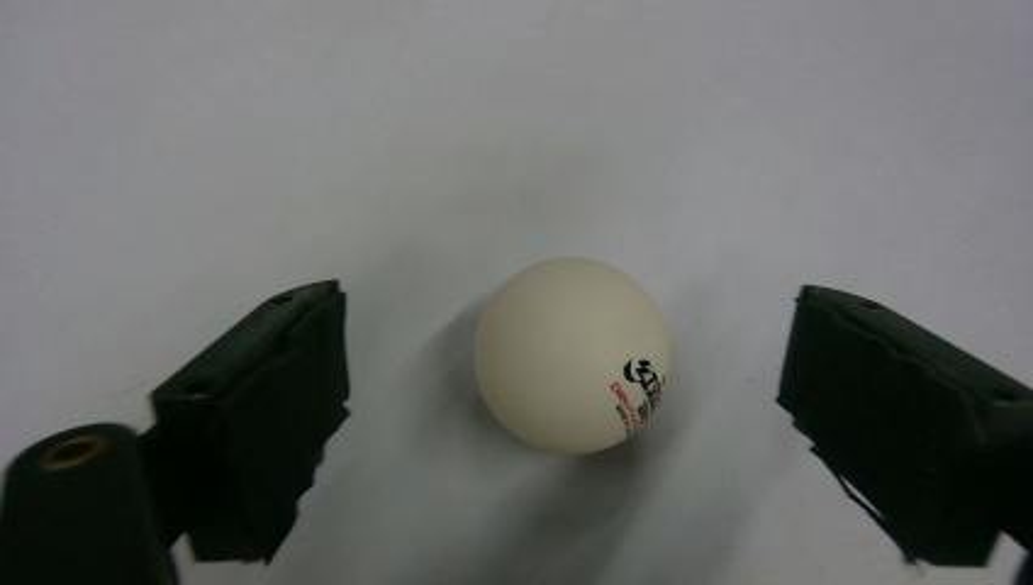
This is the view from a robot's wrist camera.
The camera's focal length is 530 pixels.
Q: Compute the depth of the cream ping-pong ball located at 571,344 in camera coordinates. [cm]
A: 9.4 cm
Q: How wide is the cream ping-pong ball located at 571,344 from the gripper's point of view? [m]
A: 0.037 m
